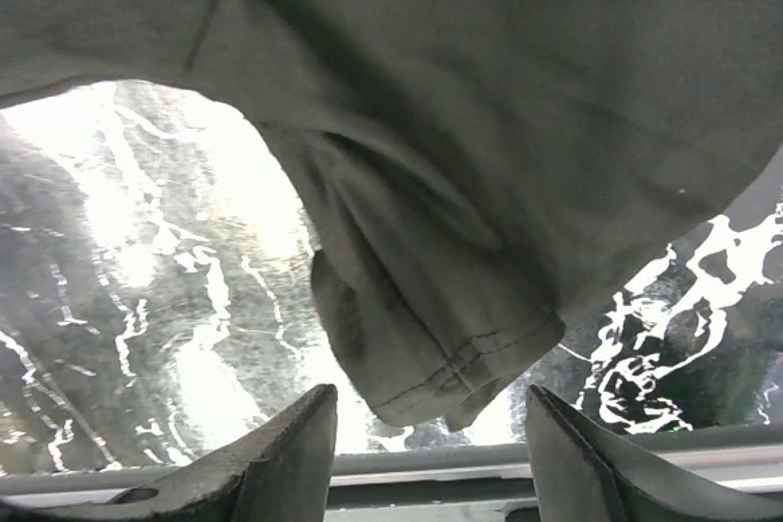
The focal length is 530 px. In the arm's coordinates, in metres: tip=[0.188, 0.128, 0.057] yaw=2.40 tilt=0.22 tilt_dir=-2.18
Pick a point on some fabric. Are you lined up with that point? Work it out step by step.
Fabric: pixel (490, 157)
Spot straight below the gripper: (431, 339)
Gap right in the picture ≈ 0.017 m
Gap up in the picture ≈ 0.052 m
Picture right, in the arm's axes = (cos(yaw), sin(yaw)) = (cos(2.40), sin(2.40)) = (-0.737, 0.675)
Picture up, in the arm's axes = (-sin(yaw), cos(yaw)) = (-0.675, -0.737)
Move = gap right * picture right + gap up * picture up = 0.017 * (-0.737, 0.675) + 0.052 * (-0.675, -0.737) = (-0.048, -0.027) m
Target = tip + move = (0.188, 0.128) + (-0.048, -0.027) = (0.140, 0.101) m
Length of the move = sqrt((-0.048)^2 + (-0.027)^2) = 0.055 m
Lined up (within 0.02 m)? 0.055 >= 0.02, so no
